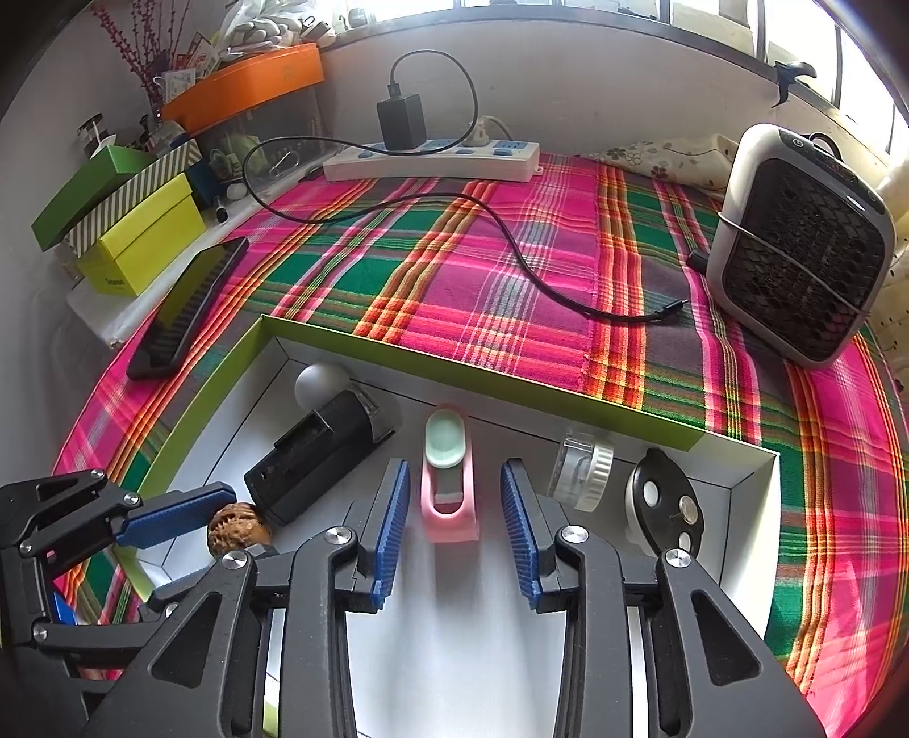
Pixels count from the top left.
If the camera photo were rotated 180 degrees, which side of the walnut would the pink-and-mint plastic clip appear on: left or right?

Left.

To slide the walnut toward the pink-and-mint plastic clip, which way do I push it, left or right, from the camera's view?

Right.

